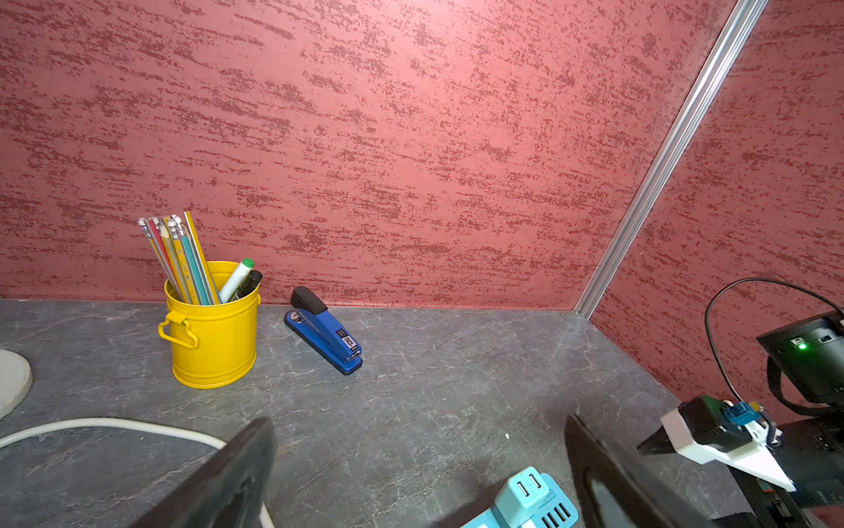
How far does the camera sit from the ribbed yellow metal pencil cup? -> approx. 32.9 cm
Would you say the blue stapler is less than 22 cm from the gripper's fingertips? -> nope
Is the ribbed yellow metal pencil cup on the gripper's right or left side? -> left
